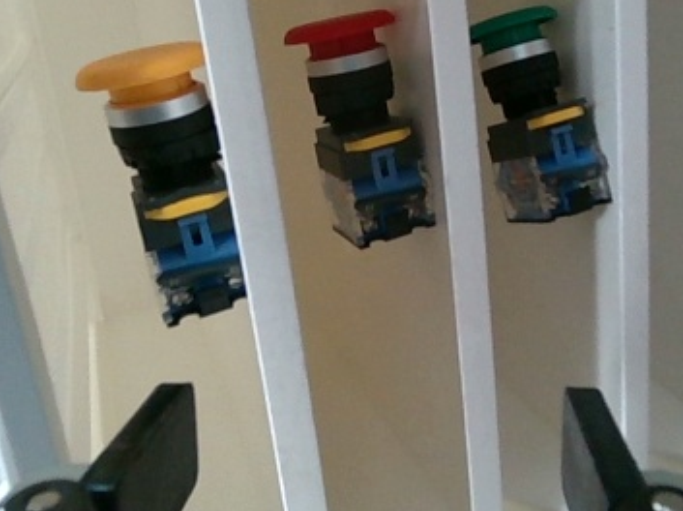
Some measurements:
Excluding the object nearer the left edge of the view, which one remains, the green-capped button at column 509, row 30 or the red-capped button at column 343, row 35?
the green-capped button
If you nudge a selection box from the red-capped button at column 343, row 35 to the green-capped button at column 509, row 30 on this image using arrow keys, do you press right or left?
right
